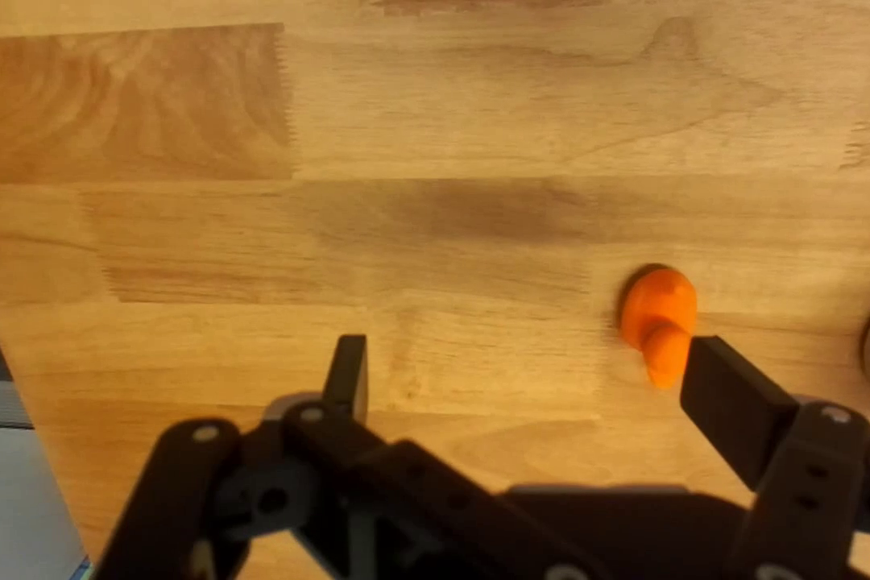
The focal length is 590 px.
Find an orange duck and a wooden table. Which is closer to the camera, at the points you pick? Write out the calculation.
Orange duck: pixel (659, 313), depth ≈ 29.4 cm
Wooden table: pixel (179, 242), depth ≈ 34.5 cm
Compare the depths: 29.4 < 34.5
Closer: orange duck
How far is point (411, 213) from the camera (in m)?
0.32
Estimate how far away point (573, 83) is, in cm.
27.8
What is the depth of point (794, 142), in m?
0.28
